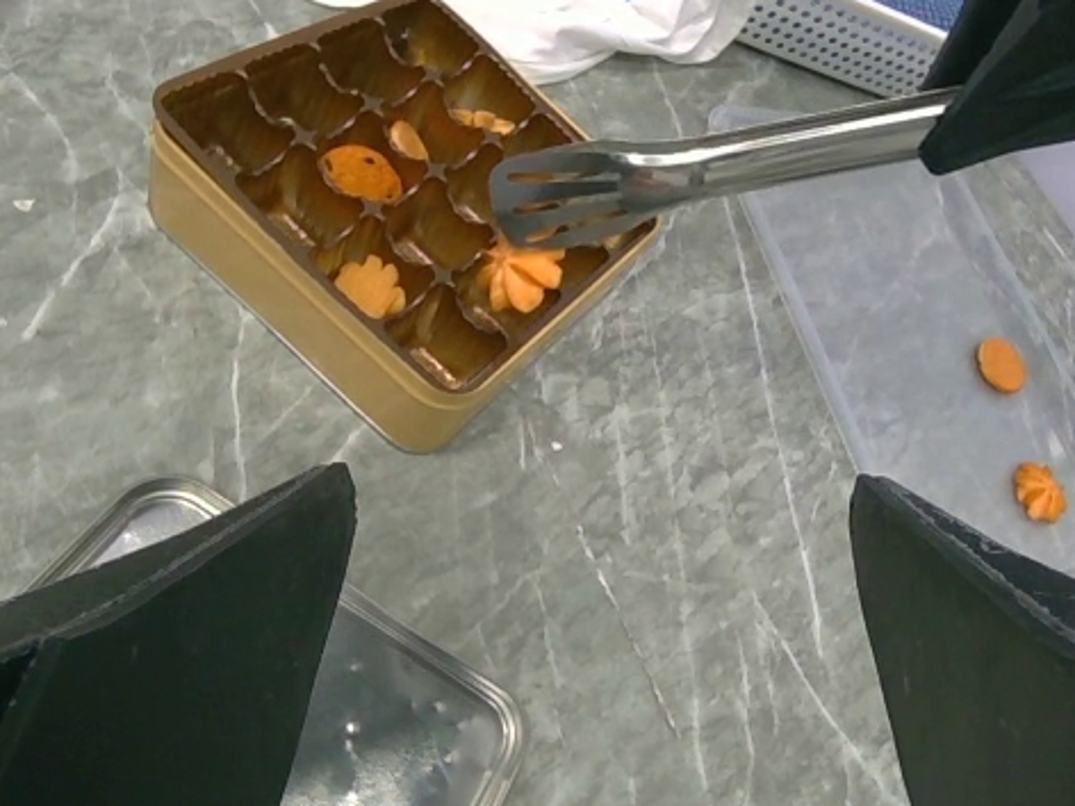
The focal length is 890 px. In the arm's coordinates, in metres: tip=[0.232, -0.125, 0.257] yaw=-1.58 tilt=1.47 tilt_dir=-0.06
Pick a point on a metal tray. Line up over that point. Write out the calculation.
Metal tray: at (406, 757)
Spot straight below the gripper: (327, 750)
Error right in the picture ≈ 0.030 m
Error up in the picture ≈ 0.001 m
Picture right, in the arm's axes = (cos(yaw), sin(yaw)) = (cos(-1.58), sin(-1.58)) = (-0.009, -1.000)
Picture up, in the arm's axes = (-sin(yaw), cos(yaw)) = (1.000, -0.009)
Move = error right * picture right + error up * picture up = 0.030 * (-0.009, -1.000) + 0.001 * (1.000, -0.009) = (0.001, -0.030) m
Goal = tip + move = (0.232, -0.125) + (0.001, -0.030) = (0.233, -0.155) m
Distance to move = sqrt(0.001^2 + (-0.030)^2) = 0.030 m
Lined up before the move (within 0.02 m)? 0.030 >= 0.02, so no
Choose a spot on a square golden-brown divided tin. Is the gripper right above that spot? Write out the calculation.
Square golden-brown divided tin: at (244, 128)
Spot straight below the gripper: (327, 750)
Error right in the picture ≈ -0.094 m
Error up in the picture ≈ 0.243 m
Picture right, in the arm's axes = (cos(yaw), sin(yaw)) = (cos(-1.58), sin(-1.58)) = (-0.009, -1.000)
Picture up, in the arm's axes = (-sin(yaw), cos(yaw)) = (1.000, -0.009)
Move = error right * picture right + error up * picture up = -0.094 * (-0.009, -1.000) + 0.243 * (1.000, -0.009) = (0.244, 0.092) m
Goal = tip + move = (0.232, -0.125) + (0.244, 0.092) = (0.476, -0.033) m
Distance to move = sqrt(0.244^2 + 0.092^2) = 0.261 m
Lined up (within 0.02 m)? 0.261 >= 0.02, so no
